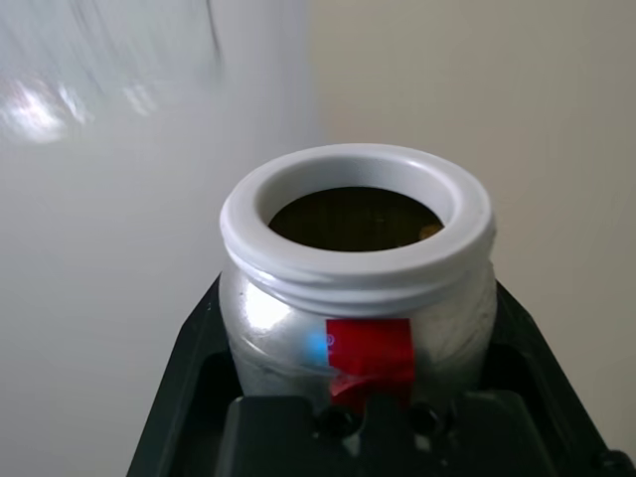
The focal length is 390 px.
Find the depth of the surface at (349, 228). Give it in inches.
Close to 4.1 inches.
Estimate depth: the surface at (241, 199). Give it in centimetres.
Close to 8.5 centimetres.
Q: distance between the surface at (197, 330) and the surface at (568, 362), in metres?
It comes to 0.237 metres.
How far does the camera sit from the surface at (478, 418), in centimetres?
Looks like 6.1 centimetres.
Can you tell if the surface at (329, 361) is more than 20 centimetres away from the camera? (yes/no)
No
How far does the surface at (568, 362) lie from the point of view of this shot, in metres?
Depth: 0.235 metres.
